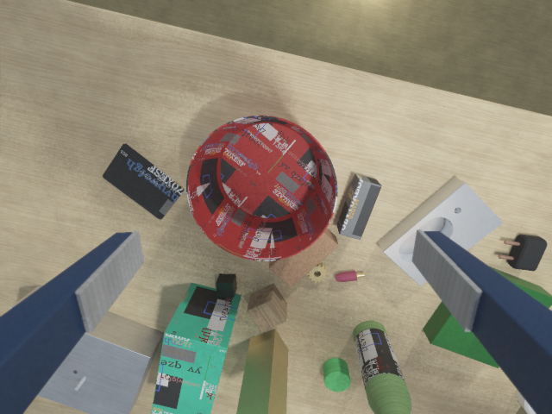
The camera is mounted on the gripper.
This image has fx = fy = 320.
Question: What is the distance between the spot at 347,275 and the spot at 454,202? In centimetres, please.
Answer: 14.8 cm

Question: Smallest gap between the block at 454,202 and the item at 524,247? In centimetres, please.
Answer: 3.1 cm

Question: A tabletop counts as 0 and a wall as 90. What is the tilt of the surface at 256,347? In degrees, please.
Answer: 90°

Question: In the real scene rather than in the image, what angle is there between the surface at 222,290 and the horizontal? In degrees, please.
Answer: 0°

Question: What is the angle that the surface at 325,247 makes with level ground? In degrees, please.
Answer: 0°

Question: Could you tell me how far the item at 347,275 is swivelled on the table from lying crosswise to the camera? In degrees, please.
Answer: 10°

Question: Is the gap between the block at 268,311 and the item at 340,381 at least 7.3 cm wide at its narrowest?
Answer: yep

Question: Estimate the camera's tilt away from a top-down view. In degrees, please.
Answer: 20°

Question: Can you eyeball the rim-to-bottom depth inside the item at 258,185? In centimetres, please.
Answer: 7.9 cm

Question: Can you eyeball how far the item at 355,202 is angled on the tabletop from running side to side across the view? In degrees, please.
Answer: 75°

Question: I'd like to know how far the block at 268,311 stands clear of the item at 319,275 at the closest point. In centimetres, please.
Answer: 4.7 cm

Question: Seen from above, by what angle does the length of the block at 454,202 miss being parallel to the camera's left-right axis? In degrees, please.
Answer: 48°

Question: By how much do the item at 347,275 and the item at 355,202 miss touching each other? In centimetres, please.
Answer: 5.4 cm

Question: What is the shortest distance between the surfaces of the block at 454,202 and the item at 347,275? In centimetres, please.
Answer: 3.8 cm

